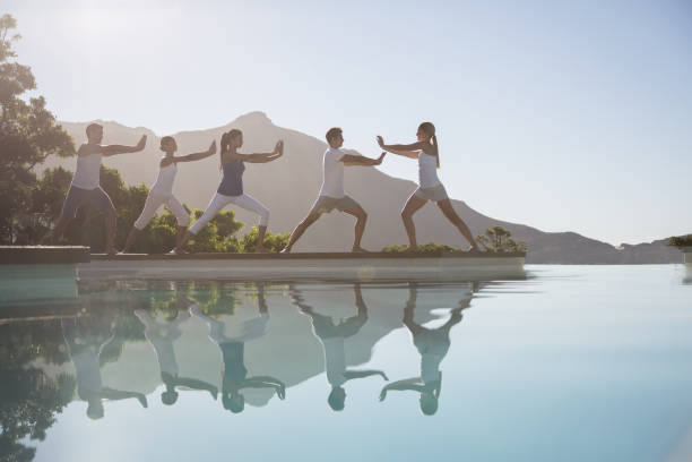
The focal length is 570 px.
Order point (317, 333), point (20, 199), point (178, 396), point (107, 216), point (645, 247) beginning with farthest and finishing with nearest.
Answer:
point (645, 247), point (20, 199), point (107, 216), point (317, 333), point (178, 396)

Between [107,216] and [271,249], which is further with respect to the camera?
[271,249]

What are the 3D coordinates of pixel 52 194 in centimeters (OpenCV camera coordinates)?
(-1665, -208, 3222)

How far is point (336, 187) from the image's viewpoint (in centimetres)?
1312

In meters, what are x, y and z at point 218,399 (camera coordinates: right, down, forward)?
(-0.53, 0.70, 2.37)

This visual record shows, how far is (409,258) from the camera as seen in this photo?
49.6ft

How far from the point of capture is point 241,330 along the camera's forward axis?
440cm

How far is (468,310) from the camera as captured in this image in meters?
5.86

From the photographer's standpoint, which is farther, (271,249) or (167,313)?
(271,249)

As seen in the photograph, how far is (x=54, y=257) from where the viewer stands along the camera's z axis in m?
8.75

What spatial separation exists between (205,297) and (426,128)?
25.6 ft

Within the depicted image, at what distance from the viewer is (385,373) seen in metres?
2.84

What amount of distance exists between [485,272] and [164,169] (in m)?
9.16

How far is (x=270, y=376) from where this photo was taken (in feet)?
9.15

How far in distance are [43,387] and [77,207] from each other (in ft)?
36.3

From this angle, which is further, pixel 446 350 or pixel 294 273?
pixel 294 273

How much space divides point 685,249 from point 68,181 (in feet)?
107

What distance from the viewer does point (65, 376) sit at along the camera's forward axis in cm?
279

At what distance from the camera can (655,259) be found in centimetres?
5062

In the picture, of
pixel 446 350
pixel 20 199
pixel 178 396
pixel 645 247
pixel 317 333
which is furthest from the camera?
pixel 645 247

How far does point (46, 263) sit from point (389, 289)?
5.30 m

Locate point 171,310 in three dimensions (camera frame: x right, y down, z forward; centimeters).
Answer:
(-181, 82, 588)

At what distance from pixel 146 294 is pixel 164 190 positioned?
6036 millimetres
